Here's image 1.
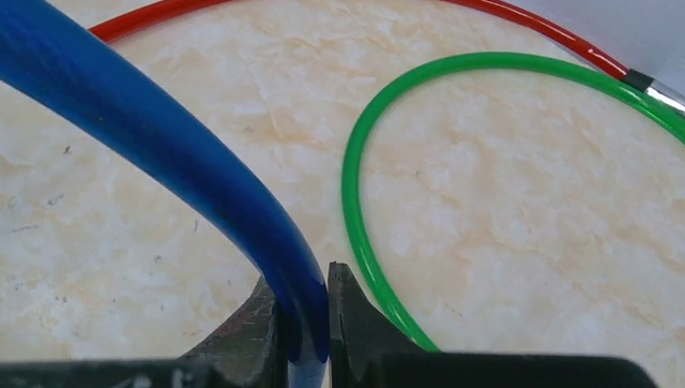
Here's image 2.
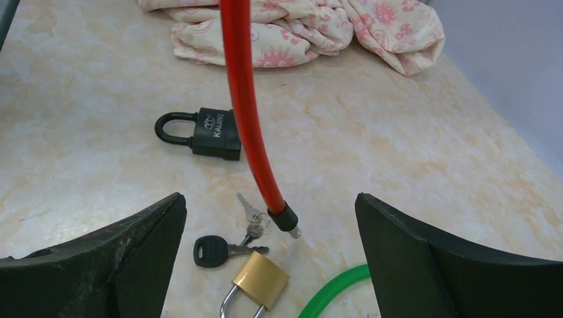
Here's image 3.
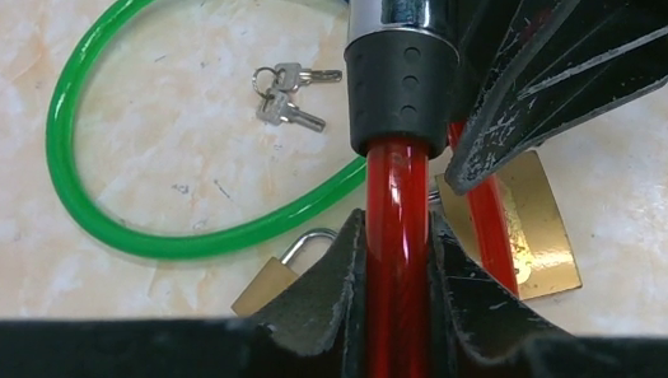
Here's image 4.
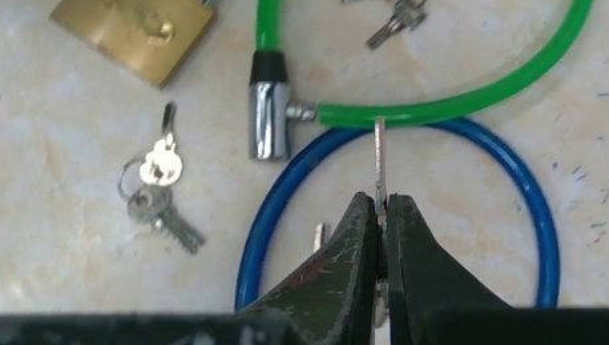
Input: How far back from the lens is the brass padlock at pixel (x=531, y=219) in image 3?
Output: approximately 23.8 cm
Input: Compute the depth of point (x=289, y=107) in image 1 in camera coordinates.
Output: approximately 35.0 cm
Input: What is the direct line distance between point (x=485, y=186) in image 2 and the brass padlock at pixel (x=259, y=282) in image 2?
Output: approximately 33.1 cm
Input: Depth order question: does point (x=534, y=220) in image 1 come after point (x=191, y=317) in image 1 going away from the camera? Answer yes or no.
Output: yes
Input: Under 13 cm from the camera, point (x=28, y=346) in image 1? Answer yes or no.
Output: no
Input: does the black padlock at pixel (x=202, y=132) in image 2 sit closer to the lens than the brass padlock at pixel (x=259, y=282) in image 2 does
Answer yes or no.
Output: no
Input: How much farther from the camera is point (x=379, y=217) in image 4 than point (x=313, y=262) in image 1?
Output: 2.1 cm
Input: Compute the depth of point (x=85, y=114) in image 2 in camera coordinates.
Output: approximately 28.9 cm
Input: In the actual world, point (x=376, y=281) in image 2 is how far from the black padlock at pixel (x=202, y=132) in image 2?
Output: approximately 21.5 cm
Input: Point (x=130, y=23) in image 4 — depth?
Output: approximately 31.0 cm
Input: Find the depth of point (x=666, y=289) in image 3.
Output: approximately 22.7 cm
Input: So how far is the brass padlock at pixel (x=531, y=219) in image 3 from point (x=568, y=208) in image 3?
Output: approximately 2.7 cm
